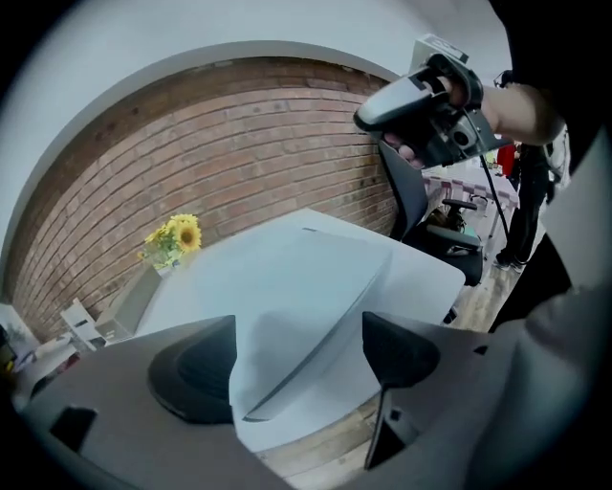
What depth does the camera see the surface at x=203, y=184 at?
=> 44.6 cm
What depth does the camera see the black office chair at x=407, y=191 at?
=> 65.2 cm
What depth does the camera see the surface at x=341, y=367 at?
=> 12.6 cm
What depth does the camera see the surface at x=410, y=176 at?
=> 65.5 cm
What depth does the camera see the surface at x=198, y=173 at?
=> 42.4 cm
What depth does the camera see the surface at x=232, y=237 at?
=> 54.7 cm
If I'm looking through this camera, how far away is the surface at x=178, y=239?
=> 33.0 cm
